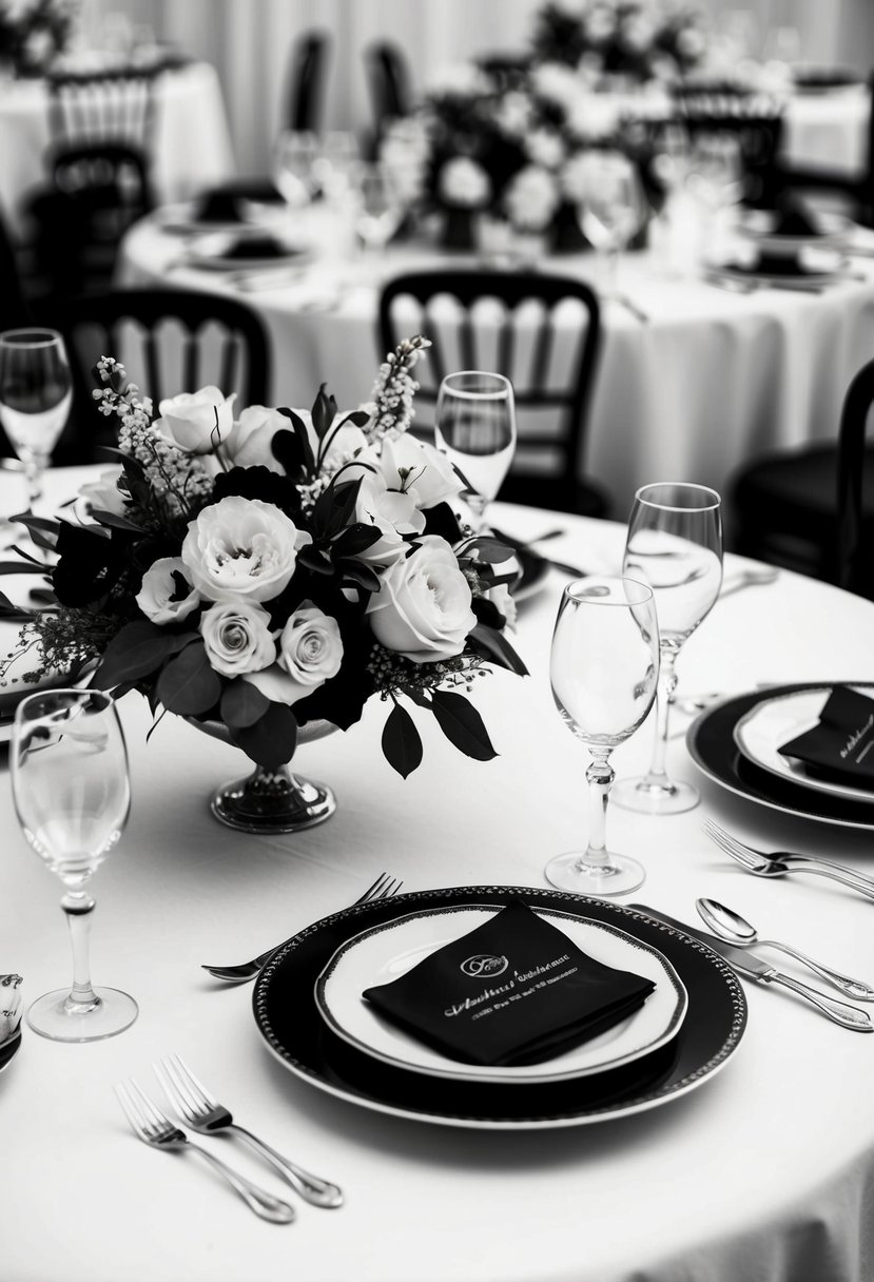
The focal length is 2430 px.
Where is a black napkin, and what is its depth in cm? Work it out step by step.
Pixel: (509, 994)
Edge pixels: (368, 998), (653, 986)
Size in pixels = √((653 - 368)² + (998 - 986)²) = 285 px
Real size ≈ 17.3 cm
Distance = focal length × real size / size in pixels = 2430 × 17.3 / 285 = 147.5 cm
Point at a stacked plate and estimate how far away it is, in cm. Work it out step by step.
Pixel: (497, 1093)
Edge pixels: (254, 1005), (742, 1025)
Size in pixels = √((742 - 254)² + (1025 - 1005)²) = 488 px
Real size ≈ 29.5 cm
Distance = focal length × real size / size in pixels = 2430 × 29.5 / 488 = 146.9 cm
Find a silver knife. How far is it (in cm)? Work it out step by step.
Pixel: (771, 973)
Edge pixels: (629, 904), (873, 1030)
Size in pixels = √((873 - 629)² + (1030 - 904)²) = 275 px
Real size ≈ 17.5 cm
Distance = focal length × real size / size in pixels = 2430 × 17.5 / 275 = 154.6 cm
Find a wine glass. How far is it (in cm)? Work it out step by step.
Pixel: (72, 836)
Edge pixels: (64, 690), (84, 1038)
Size in pixels = √((84 - 64)² + (1038 - 690)²) = 349 px
Real size ≈ 20.8 cm
Distance = focal length × real size / size in pixels = 2430 × 20.8 / 349 = 144.8 cm
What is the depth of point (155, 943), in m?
1.608
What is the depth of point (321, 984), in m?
1.489
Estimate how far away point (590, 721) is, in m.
1.623
